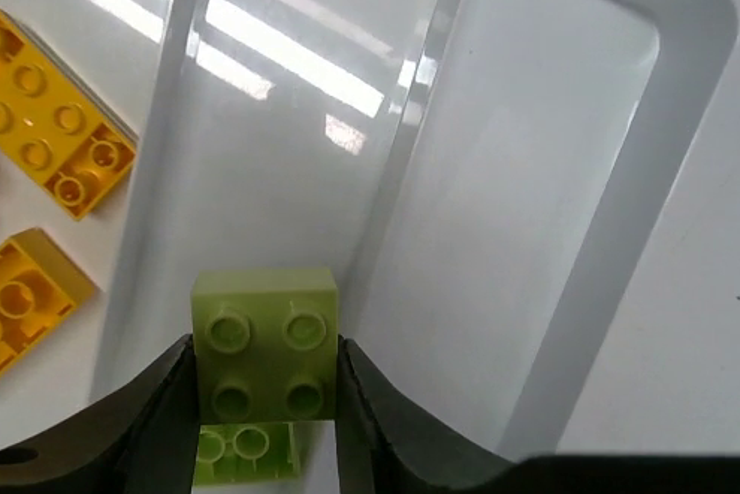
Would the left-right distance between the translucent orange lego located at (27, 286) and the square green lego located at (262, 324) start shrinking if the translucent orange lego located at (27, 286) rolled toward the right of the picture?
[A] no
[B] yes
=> [B]
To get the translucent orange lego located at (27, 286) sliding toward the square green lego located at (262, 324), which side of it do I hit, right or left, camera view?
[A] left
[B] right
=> [A]
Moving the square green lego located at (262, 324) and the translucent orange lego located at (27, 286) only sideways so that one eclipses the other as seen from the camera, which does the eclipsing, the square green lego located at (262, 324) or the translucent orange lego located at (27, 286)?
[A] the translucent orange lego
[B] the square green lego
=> [B]
